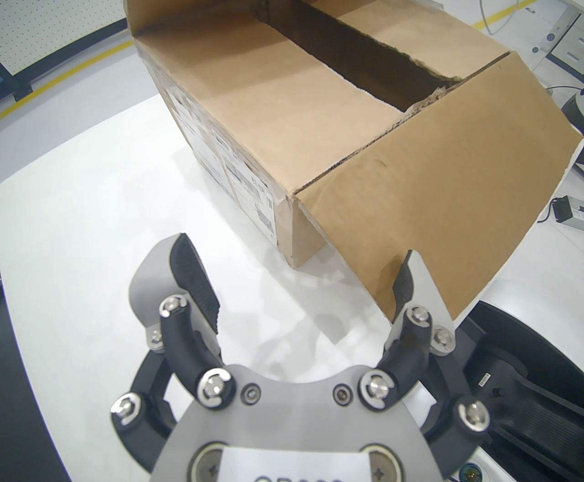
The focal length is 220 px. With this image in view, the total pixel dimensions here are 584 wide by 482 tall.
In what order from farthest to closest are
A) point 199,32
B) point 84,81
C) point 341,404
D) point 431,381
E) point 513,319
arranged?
point 84,81 → point 513,319 → point 199,32 → point 431,381 → point 341,404

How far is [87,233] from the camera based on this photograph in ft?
0.934

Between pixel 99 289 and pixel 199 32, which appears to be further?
pixel 99 289

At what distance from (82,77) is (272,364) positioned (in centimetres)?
222.8

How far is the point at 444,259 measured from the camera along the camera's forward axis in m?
0.138

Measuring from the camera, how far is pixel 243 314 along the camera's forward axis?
0.843ft

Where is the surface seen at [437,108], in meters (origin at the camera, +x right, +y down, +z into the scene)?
(0.101, -0.095, 0.150)

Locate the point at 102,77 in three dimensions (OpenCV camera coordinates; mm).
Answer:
(-1313, -1106, 1353)

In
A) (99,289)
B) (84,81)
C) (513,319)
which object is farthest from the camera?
(84,81)

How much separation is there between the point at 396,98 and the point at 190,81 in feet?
1.000

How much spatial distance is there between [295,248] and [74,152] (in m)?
0.409

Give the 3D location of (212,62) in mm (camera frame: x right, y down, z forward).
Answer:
(-70, -148, 173)

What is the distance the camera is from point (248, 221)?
0.984ft

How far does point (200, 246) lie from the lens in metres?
0.285

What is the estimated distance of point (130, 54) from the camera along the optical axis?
1441mm

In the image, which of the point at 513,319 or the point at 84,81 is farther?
the point at 84,81

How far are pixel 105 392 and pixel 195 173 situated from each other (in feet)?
0.960

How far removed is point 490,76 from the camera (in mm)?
168

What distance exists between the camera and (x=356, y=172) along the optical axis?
13.2 cm

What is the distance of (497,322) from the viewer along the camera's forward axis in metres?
0.484

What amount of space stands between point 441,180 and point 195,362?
17.0cm

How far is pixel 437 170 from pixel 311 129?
0.089 metres

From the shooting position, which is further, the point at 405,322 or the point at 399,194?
the point at 399,194
